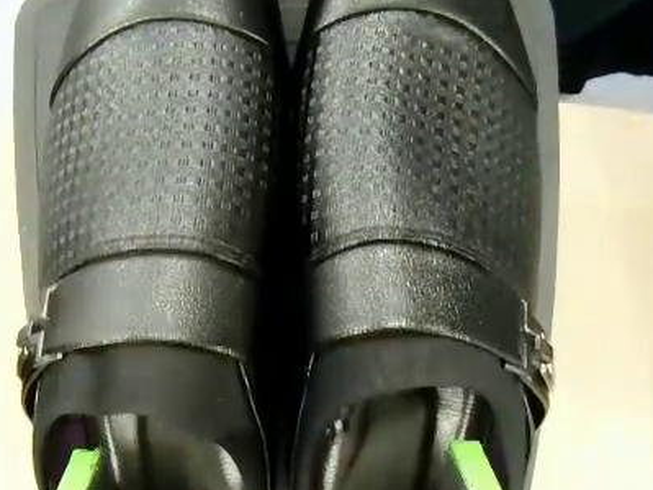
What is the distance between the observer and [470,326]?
0.138 meters

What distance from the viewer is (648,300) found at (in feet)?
1.067

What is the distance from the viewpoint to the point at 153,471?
12.6 centimetres

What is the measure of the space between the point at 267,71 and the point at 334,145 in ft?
0.102

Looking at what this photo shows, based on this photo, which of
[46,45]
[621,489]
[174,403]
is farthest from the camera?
[621,489]

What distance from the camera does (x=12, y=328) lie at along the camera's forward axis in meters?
0.302

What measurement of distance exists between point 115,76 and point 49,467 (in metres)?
0.106

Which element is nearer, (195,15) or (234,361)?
(234,361)

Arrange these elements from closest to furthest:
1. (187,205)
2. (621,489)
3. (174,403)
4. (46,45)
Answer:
(174,403)
(187,205)
(46,45)
(621,489)

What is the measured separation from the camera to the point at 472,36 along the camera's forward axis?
16.1 cm

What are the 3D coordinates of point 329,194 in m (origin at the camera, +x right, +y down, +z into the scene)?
(0.001, -0.013, 0.154)

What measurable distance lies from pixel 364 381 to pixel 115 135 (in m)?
0.090

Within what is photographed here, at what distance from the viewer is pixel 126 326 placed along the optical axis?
13.0 centimetres

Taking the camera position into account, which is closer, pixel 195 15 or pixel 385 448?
pixel 385 448

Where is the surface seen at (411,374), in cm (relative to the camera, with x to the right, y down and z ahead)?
(2.0, 2.9, 13.2)

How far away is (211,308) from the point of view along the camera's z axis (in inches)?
5.41

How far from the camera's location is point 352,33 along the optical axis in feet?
0.539

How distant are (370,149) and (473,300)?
0.152 feet

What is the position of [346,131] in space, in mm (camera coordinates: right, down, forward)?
(5, -30, 157)

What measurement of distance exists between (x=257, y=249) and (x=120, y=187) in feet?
0.128

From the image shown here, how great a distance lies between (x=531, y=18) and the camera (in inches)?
8.53

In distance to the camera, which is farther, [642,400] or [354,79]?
[642,400]

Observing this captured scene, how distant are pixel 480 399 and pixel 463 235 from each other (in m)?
0.040
